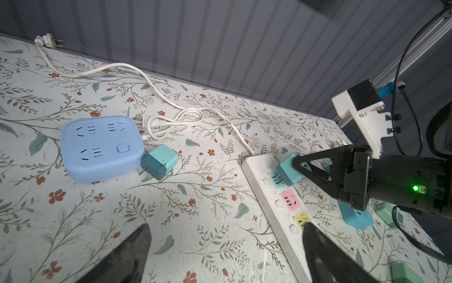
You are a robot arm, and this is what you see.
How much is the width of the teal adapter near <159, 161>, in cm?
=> Approx. 4.4cm.
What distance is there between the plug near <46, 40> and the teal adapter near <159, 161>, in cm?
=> Approx. 41.0cm.
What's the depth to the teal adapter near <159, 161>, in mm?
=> Approx. 255mm.
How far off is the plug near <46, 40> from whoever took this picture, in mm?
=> Approx. 365mm.
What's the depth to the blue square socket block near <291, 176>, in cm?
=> Approx. 28.0cm.
